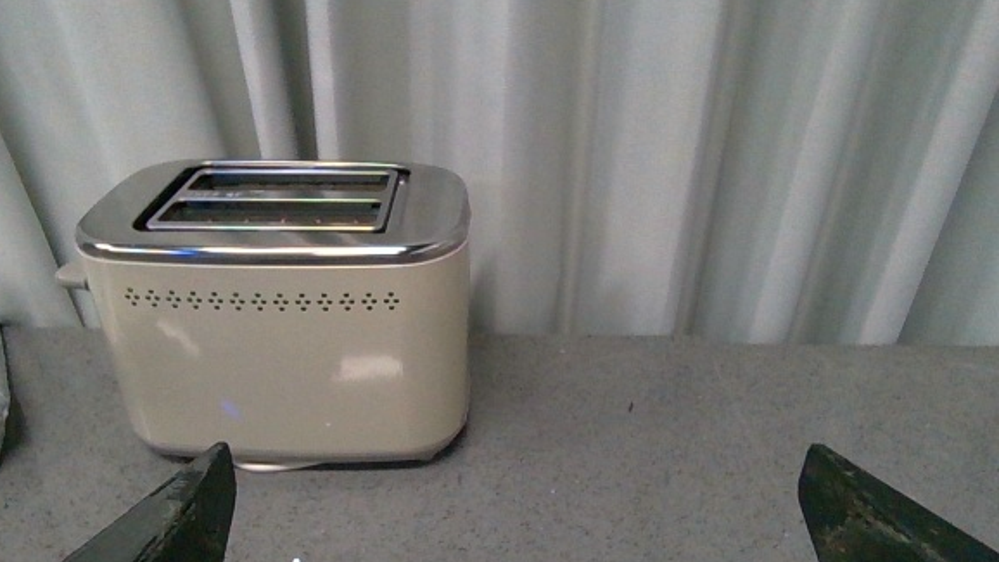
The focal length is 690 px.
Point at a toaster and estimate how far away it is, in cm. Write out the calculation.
Position in the image: (282, 300)
Endpoints: (99, 314), (467, 314)
Apparent size = 467 - 99 = 368 px
Actual size ≈ 23.5 cm
Depth = focal length · actual size / apparent size = 690 · 23.5 / 368 = 44.1 cm
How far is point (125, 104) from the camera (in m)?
0.551
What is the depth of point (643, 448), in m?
0.517
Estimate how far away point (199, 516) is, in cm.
8.5
